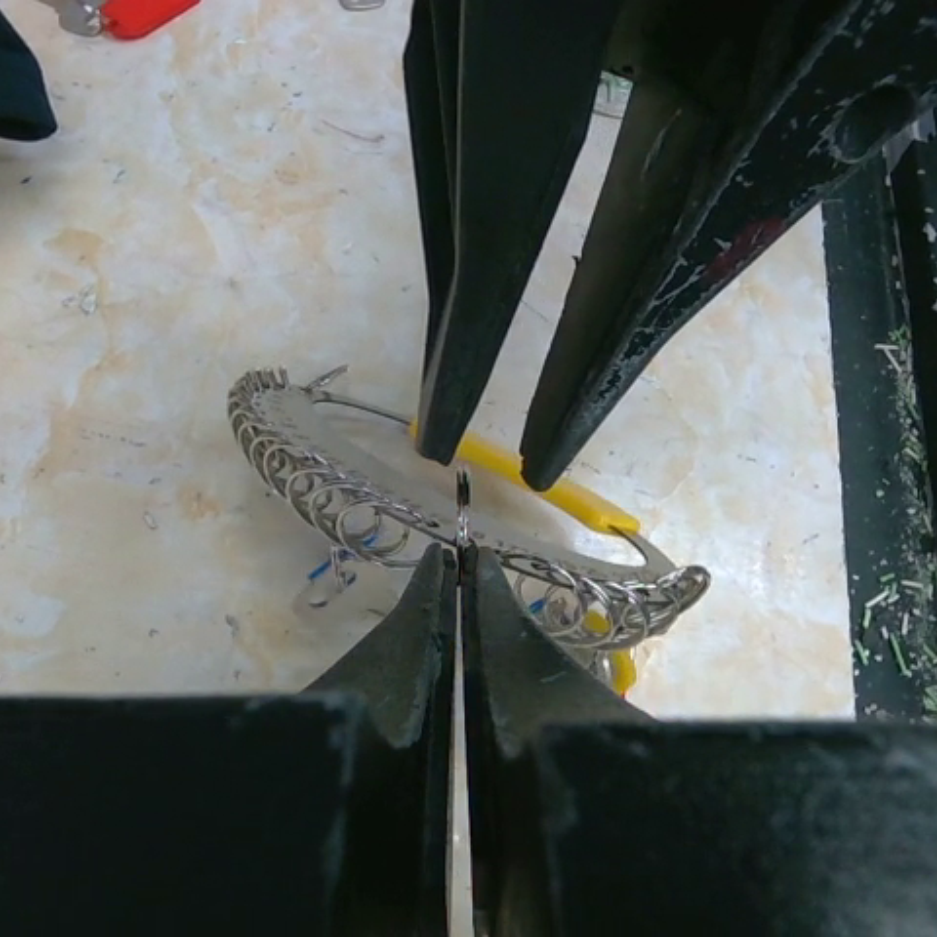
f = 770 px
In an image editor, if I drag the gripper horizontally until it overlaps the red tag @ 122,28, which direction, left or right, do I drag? Left.
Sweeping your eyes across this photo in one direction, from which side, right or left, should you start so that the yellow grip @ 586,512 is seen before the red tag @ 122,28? Right.
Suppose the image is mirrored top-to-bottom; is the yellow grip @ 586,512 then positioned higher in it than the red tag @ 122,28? Yes.
